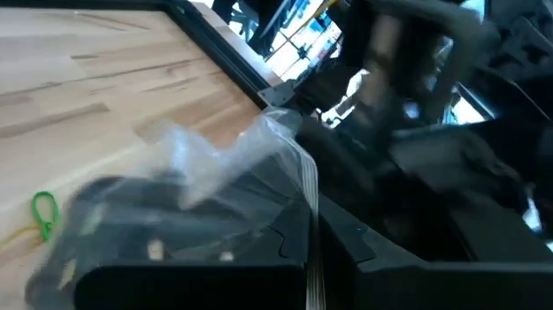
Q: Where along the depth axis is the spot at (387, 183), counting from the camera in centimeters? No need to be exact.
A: ~13 centimetres.
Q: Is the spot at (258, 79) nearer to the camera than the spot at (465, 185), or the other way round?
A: The spot at (465, 185).
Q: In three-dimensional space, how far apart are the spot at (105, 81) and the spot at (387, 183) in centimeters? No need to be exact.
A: ~43 centimetres.
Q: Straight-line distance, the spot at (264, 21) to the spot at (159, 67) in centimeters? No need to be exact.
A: ~199 centimetres.
